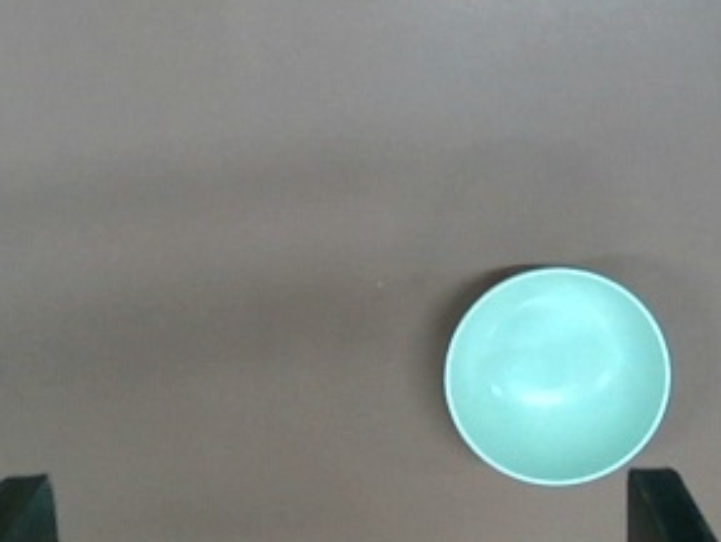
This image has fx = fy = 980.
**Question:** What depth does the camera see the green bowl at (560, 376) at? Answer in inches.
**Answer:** Around 24.8 inches

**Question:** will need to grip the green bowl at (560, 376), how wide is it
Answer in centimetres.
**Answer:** Around 13.9 centimetres

